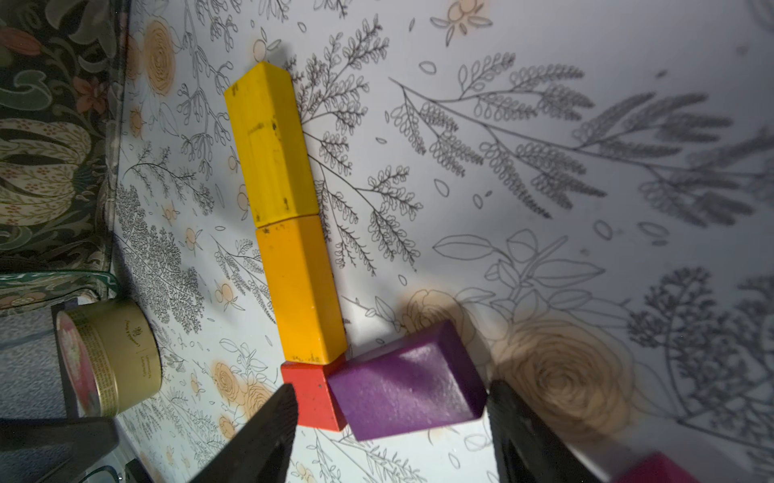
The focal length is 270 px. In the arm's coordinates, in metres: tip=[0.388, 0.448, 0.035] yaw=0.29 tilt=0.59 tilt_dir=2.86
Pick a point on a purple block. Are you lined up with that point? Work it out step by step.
Purple block: pixel (409, 380)
Where the gripper would land: (398, 389)
Offset right in the image: about 0.005 m
Offset up in the image: about 0.005 m
Image right, in the arm's axes = (cos(yaw), sin(yaw)) = (cos(0.29), sin(0.29)) = (0.958, 0.286)
Image up, in the arm's axes = (-sin(yaw), cos(yaw)) = (-0.286, 0.958)
Move = offset right * image right + offset up * image up = 0.005 * (0.958, 0.286) + 0.005 * (-0.286, 0.958) = (0.003, 0.006) m
New position = tip + move = (0.388, 0.448) + (0.003, 0.006) = (0.391, 0.454) m
Distance to move = sqrt(0.003^2 + 0.006^2) = 0.007 m
Lined up (within 0.02 m)? 0.007 < 0.02, so yes
